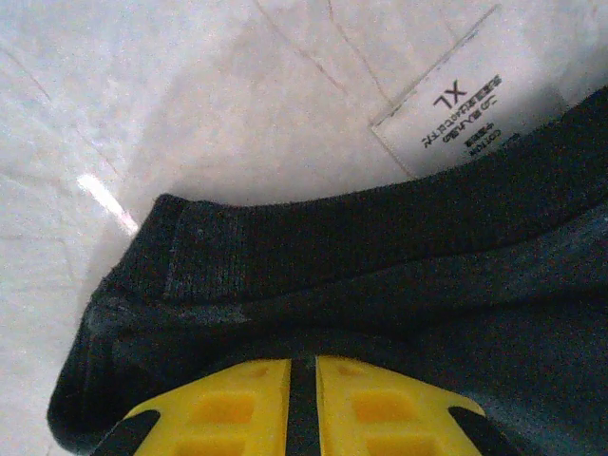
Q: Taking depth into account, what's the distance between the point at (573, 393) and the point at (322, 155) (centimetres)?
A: 6.8 centimetres.
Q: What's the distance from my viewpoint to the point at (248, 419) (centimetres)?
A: 6.6 centimetres.
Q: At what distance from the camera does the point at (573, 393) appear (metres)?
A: 0.073 metres.
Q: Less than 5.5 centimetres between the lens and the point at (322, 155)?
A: No.
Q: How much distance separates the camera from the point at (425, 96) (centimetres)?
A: 7.0 centimetres.
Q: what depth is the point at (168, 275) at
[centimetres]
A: 7.1 centimetres.
